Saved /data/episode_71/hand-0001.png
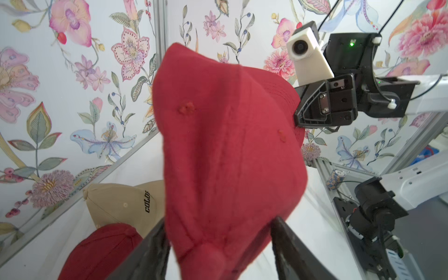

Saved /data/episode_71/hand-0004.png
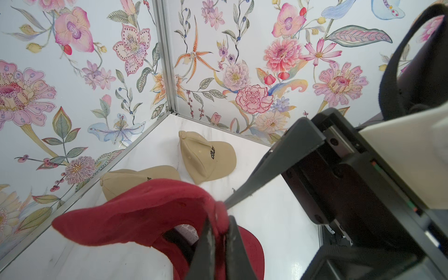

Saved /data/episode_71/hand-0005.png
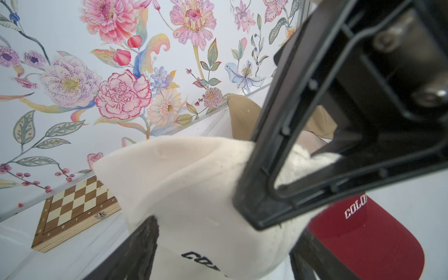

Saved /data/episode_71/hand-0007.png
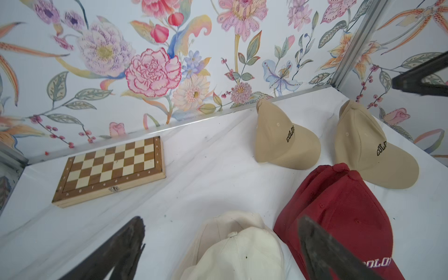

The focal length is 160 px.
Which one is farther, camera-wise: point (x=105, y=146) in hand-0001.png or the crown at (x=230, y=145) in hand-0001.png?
Ranking point (x=105, y=146) in hand-0001.png and the crown at (x=230, y=145) in hand-0001.png by depth, the farther comes out as point (x=105, y=146) in hand-0001.png.
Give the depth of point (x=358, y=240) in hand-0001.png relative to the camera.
From where the picture was taken, point (x=358, y=240) in hand-0001.png is about 16.5 inches away.
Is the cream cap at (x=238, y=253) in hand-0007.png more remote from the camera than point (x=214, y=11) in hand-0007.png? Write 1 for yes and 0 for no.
0
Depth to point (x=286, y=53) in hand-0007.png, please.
From the lens, point (x=286, y=53) in hand-0007.png is about 22.3 inches away.
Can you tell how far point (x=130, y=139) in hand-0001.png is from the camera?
Along the camera's viewing axis, point (x=130, y=139) in hand-0001.png is 24.9 inches out.
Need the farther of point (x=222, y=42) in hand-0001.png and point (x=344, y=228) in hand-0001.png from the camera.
Between point (x=344, y=228) in hand-0001.png and point (x=222, y=42) in hand-0001.png, the one that lies farther from the camera is point (x=222, y=42) in hand-0001.png.
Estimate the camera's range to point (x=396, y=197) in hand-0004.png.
As far as I can tell, point (x=396, y=197) in hand-0004.png is 3.4 inches from the camera.
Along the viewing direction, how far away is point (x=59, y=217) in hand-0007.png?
Looking through the camera, point (x=59, y=217) in hand-0007.png is about 13.9 inches away.
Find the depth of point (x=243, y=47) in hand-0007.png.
Seen from the camera, point (x=243, y=47) in hand-0007.png lies at a depth of 19.4 inches.
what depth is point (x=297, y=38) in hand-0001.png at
As far as I can tell, point (x=297, y=38) in hand-0001.png is 8.8 inches from the camera.
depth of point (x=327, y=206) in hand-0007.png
The depth of point (x=327, y=206) in hand-0007.png is 10.4 inches.
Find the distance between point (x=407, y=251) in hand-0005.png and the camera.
In camera coordinates, point (x=407, y=251) in hand-0005.png has a depth of 9.5 inches.
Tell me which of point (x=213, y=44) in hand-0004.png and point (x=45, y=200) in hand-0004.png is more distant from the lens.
Between point (x=213, y=44) in hand-0004.png and point (x=45, y=200) in hand-0004.png, the one lying at greater depth is point (x=213, y=44) in hand-0004.png.
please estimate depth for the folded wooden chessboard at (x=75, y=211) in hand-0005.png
The folded wooden chessboard at (x=75, y=211) in hand-0005.png sits 14.1 inches from the camera.
